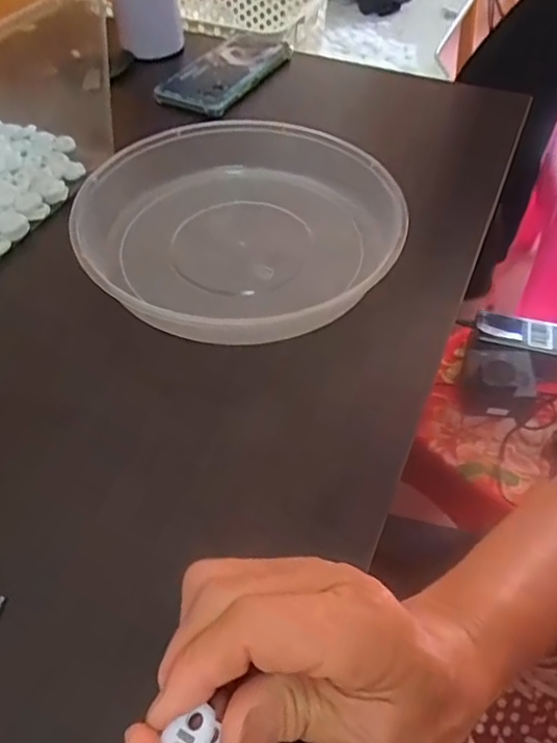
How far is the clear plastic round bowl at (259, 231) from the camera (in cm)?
43.9
